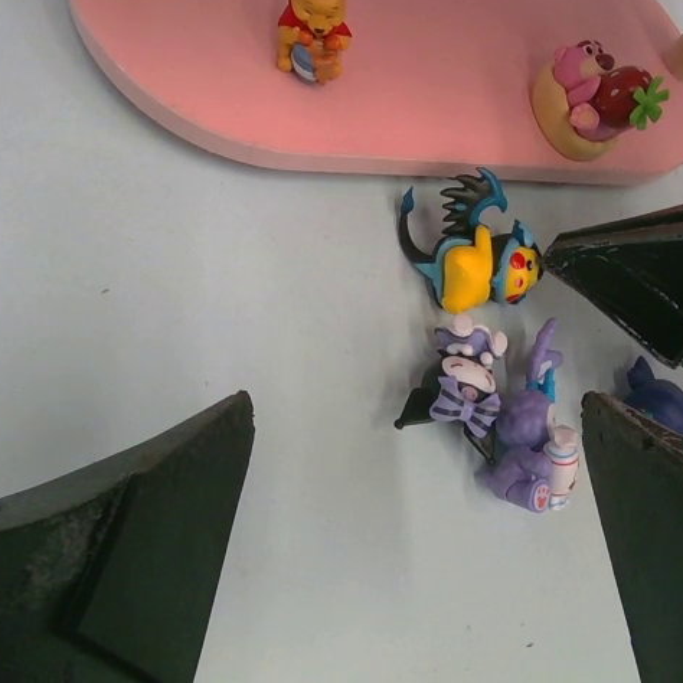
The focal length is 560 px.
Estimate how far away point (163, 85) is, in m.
0.233
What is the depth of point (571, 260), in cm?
26.6
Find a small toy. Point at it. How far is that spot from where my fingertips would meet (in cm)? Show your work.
Where the fingertips would meet: at (414, 408), depth ≈ 14.9 cm
Small toy: at (316, 35), depth ≈ 24.3 cm
Ahead = object depth - fingertip depth = 24.3 - 14.9 = 9.4 cm
Right of the fingertips ≈ -4.4 cm
Down from the fingertips ≈ -15.1 cm
Distance = sqrt(ahead^2 + right^2 + down^2) = sqrt(9.4^2 + (-4.4)^2 + (-15.1)^2) = 18.3 cm
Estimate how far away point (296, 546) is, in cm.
23.3
